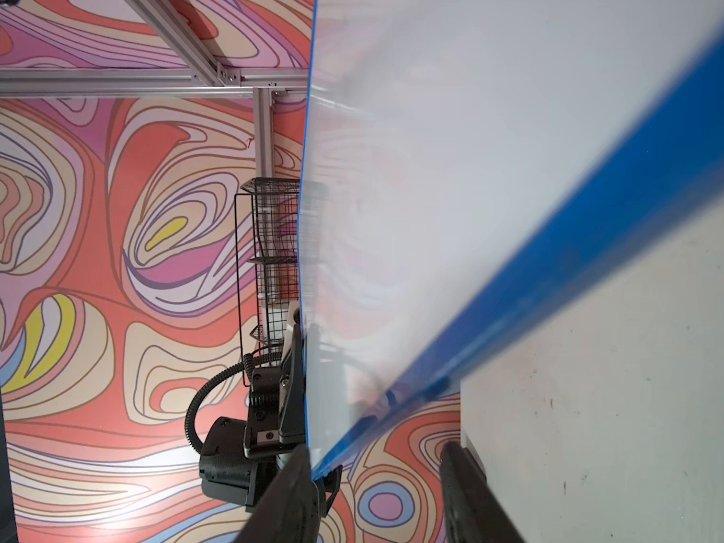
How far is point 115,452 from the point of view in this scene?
0.691m

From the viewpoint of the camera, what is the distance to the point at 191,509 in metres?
0.690

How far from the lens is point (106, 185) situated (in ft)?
2.190

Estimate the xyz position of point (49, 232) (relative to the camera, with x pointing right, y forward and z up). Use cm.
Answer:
(-61.7, 67.7, 7.2)

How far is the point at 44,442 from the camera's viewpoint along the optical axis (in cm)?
69.7

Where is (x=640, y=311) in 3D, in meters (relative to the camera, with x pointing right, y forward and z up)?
(0.173, 0.190, -0.023)

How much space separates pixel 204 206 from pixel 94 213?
0.718 ft

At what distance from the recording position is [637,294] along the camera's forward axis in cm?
19.2

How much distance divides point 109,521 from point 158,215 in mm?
607

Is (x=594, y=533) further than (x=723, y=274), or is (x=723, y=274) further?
(x=594, y=533)

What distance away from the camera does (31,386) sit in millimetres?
693

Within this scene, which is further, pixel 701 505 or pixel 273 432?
pixel 273 432

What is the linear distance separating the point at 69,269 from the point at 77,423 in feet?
0.970

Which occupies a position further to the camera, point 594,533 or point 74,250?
point 74,250

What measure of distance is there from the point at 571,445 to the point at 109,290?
807mm

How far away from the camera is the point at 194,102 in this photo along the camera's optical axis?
0.652 metres

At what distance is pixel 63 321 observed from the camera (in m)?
0.684
